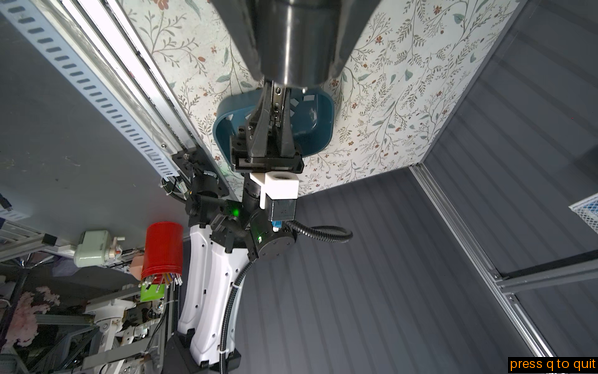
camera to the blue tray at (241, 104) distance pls about 15.0 in
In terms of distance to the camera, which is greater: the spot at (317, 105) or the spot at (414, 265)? the spot at (414, 265)
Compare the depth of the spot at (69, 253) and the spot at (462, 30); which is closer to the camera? the spot at (462, 30)
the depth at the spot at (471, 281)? about 26.8 in
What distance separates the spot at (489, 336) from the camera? about 23.9 in
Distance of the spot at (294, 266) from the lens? about 29.0 in
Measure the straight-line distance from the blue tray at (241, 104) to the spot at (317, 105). about 7.1 in
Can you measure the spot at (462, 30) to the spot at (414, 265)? about 24.6 in
